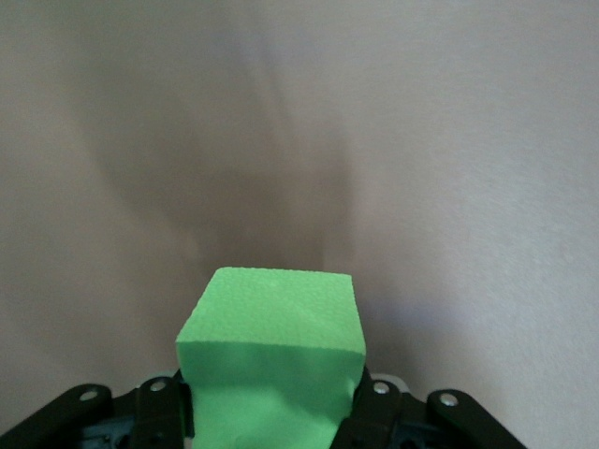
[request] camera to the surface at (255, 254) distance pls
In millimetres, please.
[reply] 218 millimetres, roughly.
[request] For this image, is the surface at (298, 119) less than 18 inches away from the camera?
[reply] yep
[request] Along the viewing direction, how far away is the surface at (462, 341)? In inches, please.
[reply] About 8.3 inches.
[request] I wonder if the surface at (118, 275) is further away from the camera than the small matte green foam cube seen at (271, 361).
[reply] yep
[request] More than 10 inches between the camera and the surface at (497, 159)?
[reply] nope
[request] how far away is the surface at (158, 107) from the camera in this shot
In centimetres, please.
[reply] The surface at (158, 107) sits about 19.9 centimetres away.
